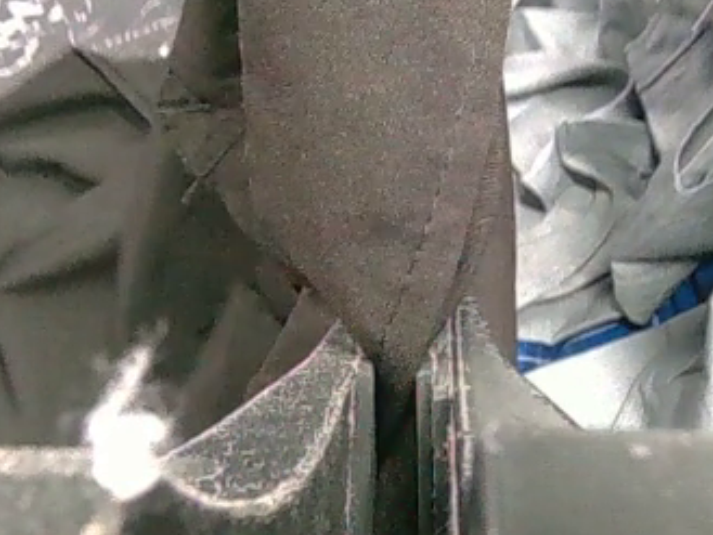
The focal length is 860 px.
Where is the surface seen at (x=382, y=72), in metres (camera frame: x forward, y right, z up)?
(0.105, 0.003, 0.024)

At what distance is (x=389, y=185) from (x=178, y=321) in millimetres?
395

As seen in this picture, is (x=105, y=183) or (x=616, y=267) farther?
(x=105, y=183)

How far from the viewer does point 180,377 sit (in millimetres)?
475

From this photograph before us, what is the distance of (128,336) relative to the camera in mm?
486

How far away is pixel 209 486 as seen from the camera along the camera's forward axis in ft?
0.24

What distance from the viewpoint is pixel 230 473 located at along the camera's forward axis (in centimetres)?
7.6

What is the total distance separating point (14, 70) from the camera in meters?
0.61

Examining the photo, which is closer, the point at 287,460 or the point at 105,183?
the point at 287,460

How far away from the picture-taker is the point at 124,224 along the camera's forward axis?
1.674 ft

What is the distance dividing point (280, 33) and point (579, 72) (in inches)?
16.34

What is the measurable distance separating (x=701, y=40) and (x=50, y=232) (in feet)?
1.24

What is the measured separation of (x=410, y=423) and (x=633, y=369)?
0.34 metres

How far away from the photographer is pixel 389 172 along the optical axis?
106mm

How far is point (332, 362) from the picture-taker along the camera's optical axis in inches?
4.19

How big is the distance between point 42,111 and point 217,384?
0.24m

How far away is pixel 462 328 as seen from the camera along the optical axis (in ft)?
0.38

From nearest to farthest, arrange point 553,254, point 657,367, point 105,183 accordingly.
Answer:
point 657,367
point 553,254
point 105,183

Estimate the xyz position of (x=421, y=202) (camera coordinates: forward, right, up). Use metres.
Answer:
(0.106, 0.008, 0.008)

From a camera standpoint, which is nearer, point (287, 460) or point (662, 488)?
point (662, 488)

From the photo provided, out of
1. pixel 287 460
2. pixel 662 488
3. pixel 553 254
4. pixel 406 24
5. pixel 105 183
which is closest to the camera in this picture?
pixel 662 488

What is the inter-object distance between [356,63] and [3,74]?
57.2 centimetres

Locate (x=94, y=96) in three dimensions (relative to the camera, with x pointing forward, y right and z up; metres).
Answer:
(0.584, -0.173, 0.115)
